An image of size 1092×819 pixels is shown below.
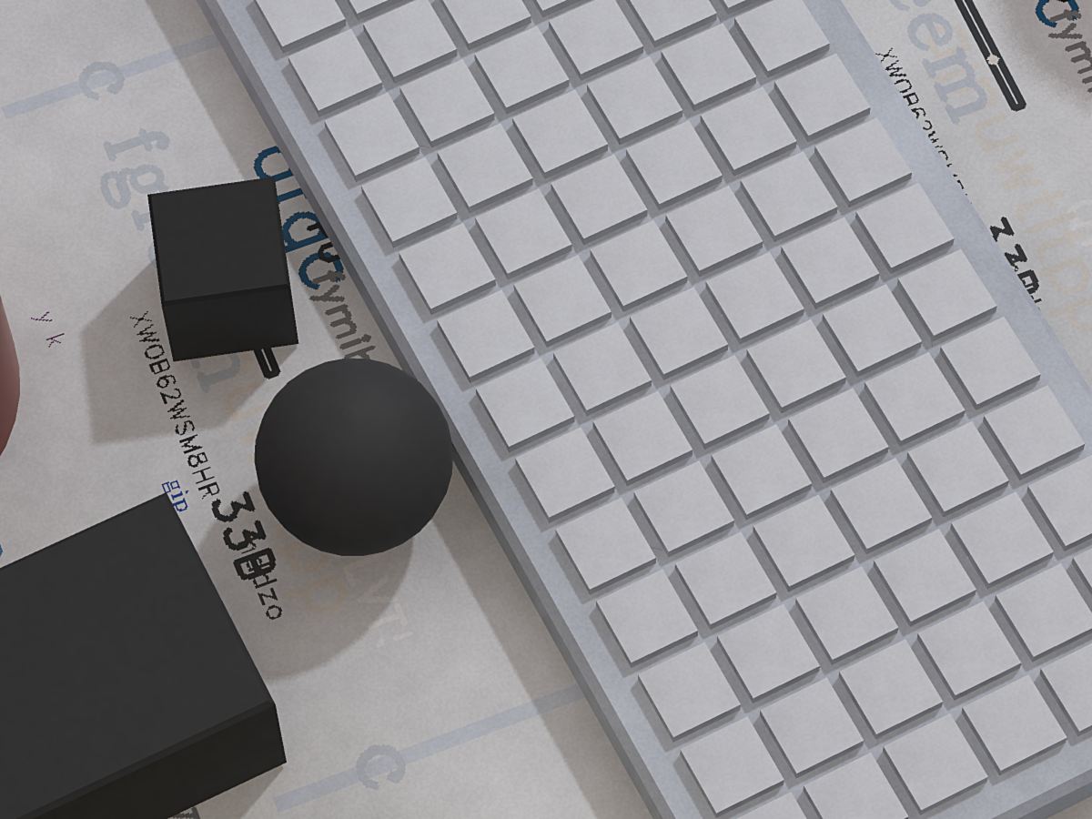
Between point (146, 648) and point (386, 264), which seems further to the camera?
point (386, 264)

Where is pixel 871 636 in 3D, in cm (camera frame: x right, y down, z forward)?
(6.9, 4.8, 85.2)

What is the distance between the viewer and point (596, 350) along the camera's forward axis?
882 mm

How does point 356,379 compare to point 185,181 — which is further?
point 185,181

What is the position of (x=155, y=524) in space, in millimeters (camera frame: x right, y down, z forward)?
(-82, 24, 845)

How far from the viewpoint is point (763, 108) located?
909 mm

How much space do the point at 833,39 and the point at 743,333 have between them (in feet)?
0.263

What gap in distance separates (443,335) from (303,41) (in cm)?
8.2

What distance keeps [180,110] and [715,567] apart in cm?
17.4

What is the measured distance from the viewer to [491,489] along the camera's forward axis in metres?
0.871

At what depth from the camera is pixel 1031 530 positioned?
0.862m

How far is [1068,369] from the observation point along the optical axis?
88.2 centimetres

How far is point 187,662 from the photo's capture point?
83.1 centimetres

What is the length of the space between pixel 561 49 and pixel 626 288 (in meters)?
0.065

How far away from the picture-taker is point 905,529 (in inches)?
33.97

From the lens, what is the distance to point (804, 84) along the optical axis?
2.991 ft

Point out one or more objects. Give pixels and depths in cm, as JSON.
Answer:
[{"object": "ball", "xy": [353, 457], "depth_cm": 84.5}]
